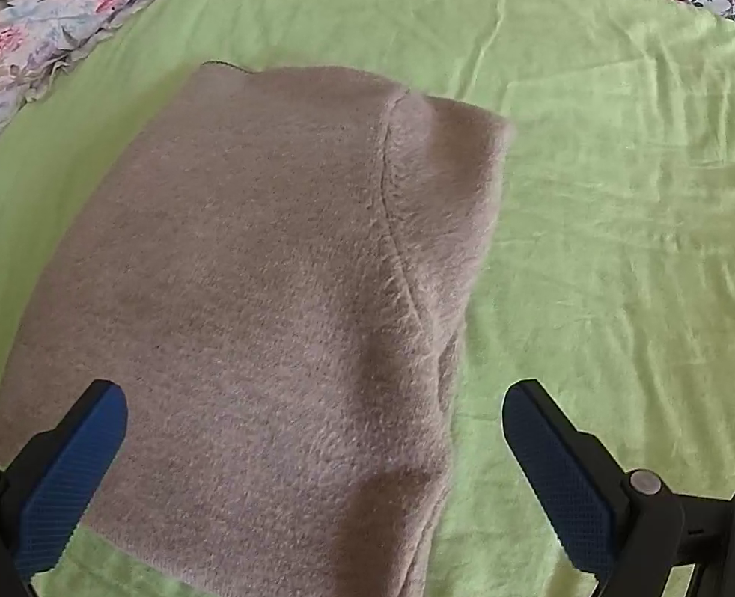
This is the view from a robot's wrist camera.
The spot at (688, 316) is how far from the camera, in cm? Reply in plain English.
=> From the viewpoint of this photo, the spot at (688, 316) is 21.8 cm away.
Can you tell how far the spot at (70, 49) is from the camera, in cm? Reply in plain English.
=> In camera coordinates, the spot at (70, 49) has a depth of 41.6 cm.
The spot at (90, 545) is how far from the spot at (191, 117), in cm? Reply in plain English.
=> The estimated distance from the spot at (90, 545) to the spot at (191, 117) is 26.2 cm.
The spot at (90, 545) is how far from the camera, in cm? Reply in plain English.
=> Measured from the camera, the spot at (90, 545) is 18.6 cm away.
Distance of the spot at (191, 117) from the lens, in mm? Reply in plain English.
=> The depth of the spot at (191, 117) is 259 mm.
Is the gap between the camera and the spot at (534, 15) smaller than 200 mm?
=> No
